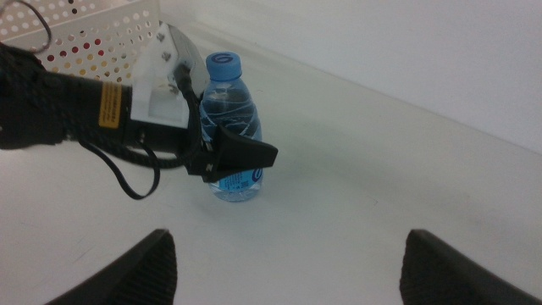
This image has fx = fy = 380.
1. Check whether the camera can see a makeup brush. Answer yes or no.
No
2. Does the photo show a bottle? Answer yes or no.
Yes
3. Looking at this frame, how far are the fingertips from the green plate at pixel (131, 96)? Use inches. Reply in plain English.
I can't find the green plate in this picture.
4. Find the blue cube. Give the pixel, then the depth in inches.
I can't see the blue cube here.
